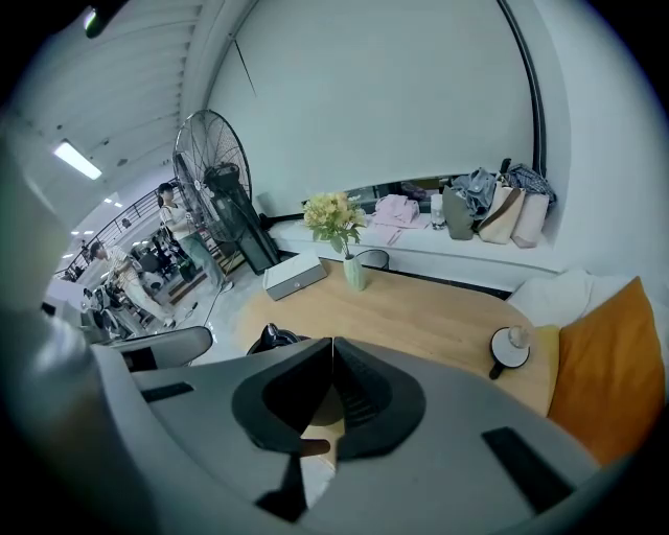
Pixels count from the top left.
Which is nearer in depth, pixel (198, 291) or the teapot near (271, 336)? the teapot near (271, 336)
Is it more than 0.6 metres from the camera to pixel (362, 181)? yes
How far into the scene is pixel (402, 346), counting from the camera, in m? 0.315 metres
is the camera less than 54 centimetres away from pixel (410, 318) yes
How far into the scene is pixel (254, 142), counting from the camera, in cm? 124.2 centimetres
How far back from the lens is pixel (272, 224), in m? 2.056 metres
